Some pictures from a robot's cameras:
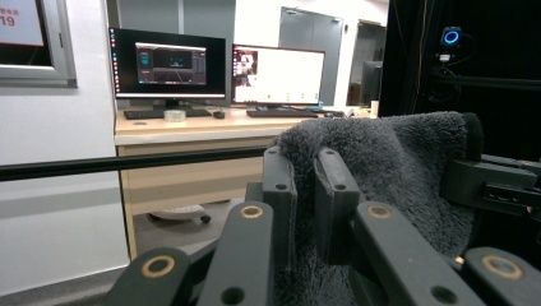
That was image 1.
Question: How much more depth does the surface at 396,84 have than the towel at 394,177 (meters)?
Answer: 1.28

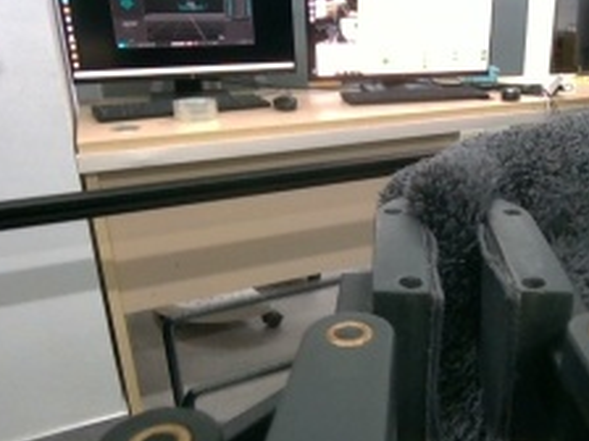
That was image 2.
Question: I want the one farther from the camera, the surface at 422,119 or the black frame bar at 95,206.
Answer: surface at 422,119

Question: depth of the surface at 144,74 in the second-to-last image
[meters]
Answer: 1.49

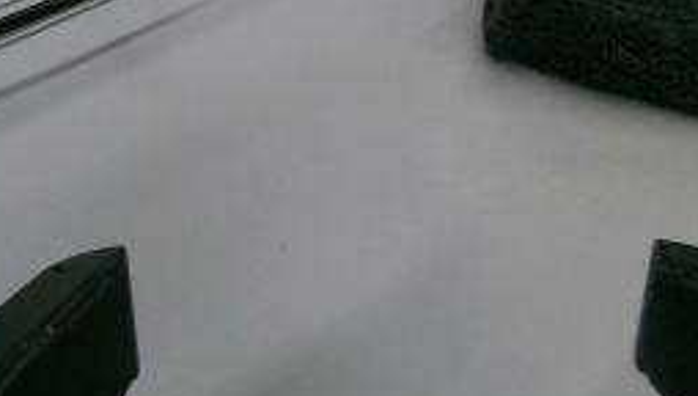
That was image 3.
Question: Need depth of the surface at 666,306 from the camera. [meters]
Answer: 0.09

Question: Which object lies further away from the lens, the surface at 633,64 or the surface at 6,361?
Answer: surface at 633,64

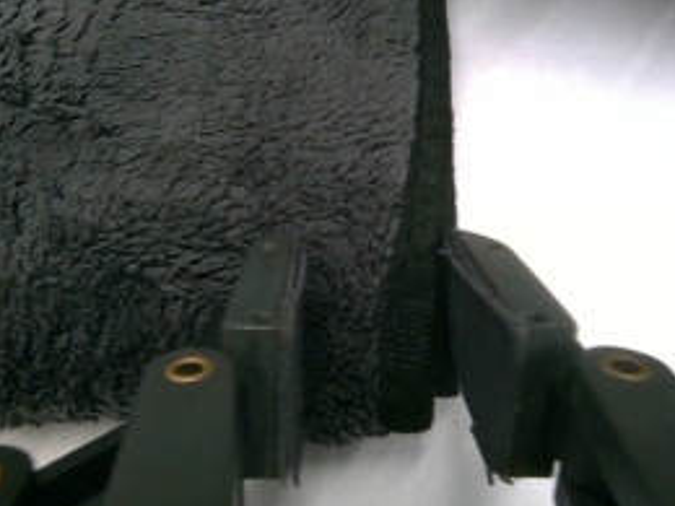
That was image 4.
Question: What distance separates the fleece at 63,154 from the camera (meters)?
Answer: 0.11

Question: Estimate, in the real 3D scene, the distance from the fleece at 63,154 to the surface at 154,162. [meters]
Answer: 0.02

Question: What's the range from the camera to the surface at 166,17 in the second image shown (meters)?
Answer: 1.61

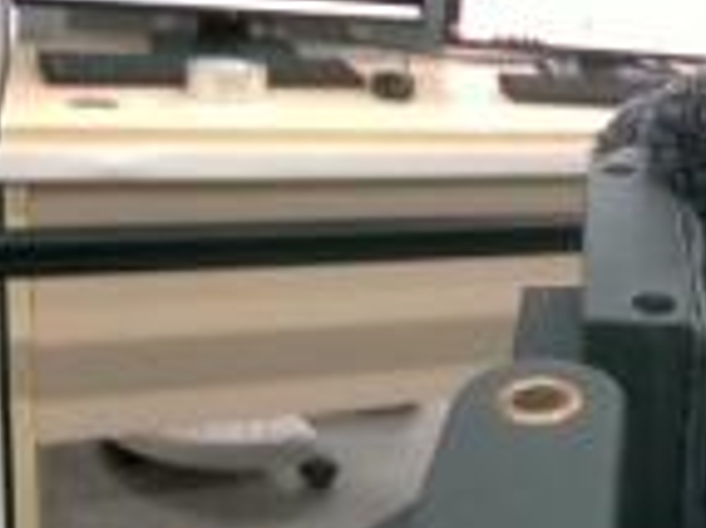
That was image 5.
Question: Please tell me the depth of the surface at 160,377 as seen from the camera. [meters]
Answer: 1.50

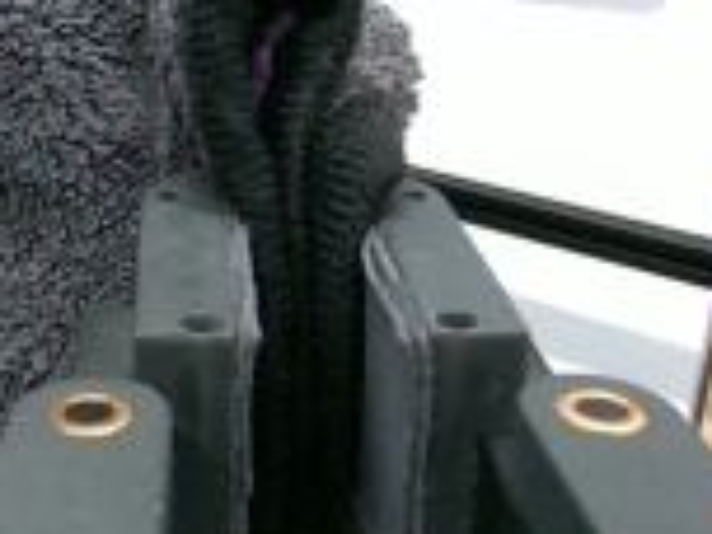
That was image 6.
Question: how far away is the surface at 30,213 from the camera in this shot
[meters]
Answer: 0.13

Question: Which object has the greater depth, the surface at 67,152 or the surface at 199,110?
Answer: surface at 67,152

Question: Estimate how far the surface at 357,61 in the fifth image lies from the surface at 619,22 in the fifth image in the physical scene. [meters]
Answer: 0.46

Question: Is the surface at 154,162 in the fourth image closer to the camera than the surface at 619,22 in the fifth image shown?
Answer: Yes

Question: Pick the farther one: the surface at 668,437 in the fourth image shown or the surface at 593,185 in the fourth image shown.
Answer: surface at 593,185 in the fourth image shown

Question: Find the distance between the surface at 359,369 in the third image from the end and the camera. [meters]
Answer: 0.10

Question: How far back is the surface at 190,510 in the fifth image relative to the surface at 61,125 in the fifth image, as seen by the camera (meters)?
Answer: 0.56

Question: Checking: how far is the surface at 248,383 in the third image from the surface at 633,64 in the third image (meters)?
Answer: 0.16

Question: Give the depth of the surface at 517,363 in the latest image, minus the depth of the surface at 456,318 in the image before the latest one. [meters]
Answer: -1.50

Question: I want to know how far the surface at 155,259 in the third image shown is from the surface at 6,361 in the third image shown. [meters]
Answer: 0.09

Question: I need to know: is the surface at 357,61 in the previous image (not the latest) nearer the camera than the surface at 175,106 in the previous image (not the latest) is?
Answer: No

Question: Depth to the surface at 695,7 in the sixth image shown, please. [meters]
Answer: 1.22

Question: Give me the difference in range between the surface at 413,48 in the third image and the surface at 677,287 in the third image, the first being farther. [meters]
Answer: 0.13

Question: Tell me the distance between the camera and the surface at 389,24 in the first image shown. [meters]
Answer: 1.30

